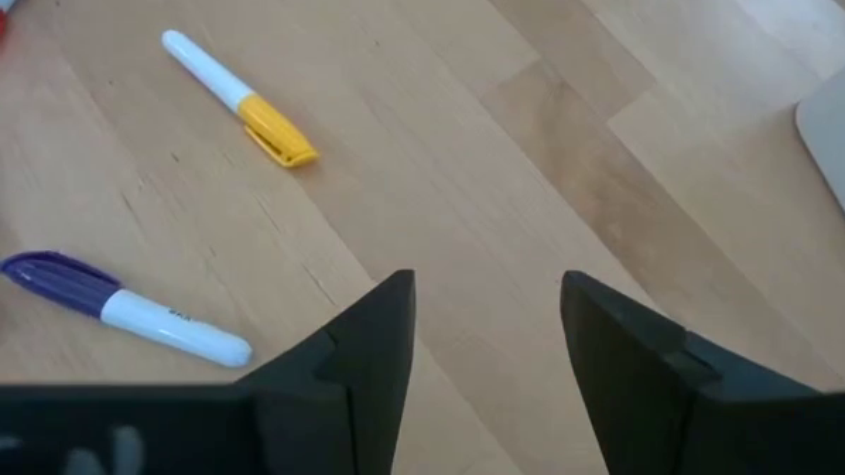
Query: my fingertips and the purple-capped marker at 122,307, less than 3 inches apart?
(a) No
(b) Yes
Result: (a)
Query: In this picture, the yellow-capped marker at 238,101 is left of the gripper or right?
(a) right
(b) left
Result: (b)
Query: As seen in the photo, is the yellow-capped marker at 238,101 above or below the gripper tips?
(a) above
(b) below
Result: (a)
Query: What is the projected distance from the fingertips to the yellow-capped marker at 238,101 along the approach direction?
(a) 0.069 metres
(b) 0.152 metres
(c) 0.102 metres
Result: (c)
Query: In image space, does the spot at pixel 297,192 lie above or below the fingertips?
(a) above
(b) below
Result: (a)
